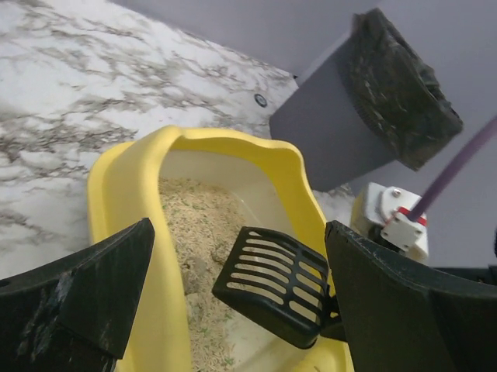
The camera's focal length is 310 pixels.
Question: How far does the hand need to go straight ahead to be even with the litter box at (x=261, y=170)? No need to be exact. Use a full sentence.
Answer: The approach-axis offset between the TCP and the litter box is 229 millimeters.

Question: How far does the litter box sit to either side of the jaws? No need to be exact. Use a full sentence.
Answer: The arm's lateral step to align the jaws with the litter box is 22 millimeters right.

